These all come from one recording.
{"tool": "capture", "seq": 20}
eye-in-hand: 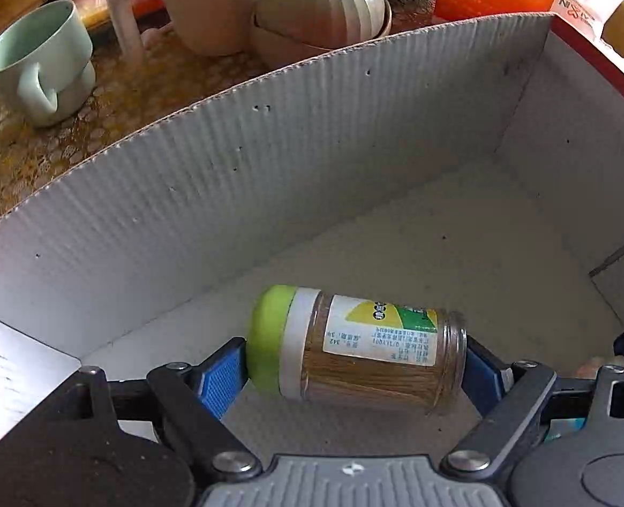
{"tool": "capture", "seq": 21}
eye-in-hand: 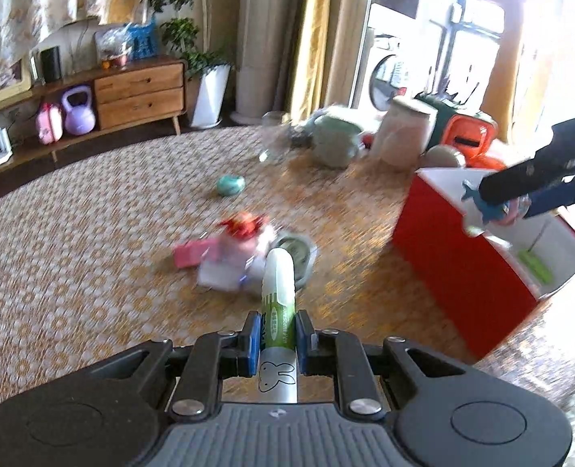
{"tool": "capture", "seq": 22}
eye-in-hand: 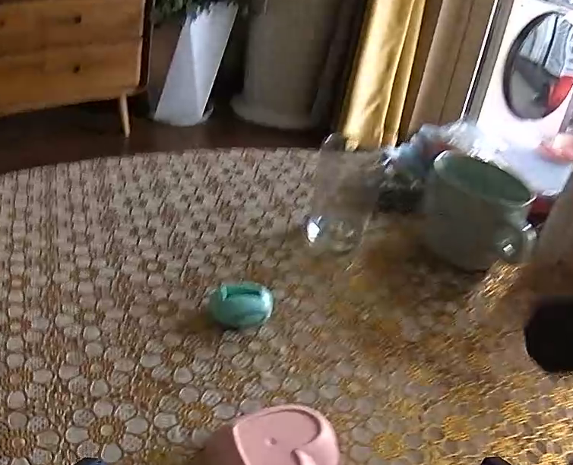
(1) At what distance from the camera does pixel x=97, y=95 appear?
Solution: 1.569 meters
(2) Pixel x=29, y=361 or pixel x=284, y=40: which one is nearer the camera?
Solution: Pixel x=29, y=361
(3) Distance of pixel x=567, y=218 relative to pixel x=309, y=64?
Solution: 1.453 meters
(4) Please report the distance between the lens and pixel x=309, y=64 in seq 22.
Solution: 1.790 meters
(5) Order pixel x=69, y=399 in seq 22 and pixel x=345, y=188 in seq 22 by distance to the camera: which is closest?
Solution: Pixel x=69, y=399 in seq 22
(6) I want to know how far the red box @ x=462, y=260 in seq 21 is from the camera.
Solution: 0.281 meters
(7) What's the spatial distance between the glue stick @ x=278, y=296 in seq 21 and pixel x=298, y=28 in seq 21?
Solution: 1.745 meters
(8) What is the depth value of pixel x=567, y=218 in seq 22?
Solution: 0.446 meters
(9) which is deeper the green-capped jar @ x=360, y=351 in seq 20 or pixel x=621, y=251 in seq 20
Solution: Pixel x=621, y=251 in seq 20
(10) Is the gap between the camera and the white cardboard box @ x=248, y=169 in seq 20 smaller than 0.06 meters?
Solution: Nope
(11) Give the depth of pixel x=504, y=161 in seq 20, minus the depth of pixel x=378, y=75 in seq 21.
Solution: -1.625 meters
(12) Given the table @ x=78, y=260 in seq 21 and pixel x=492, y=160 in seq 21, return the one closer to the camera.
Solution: The table @ x=78, y=260 in seq 21
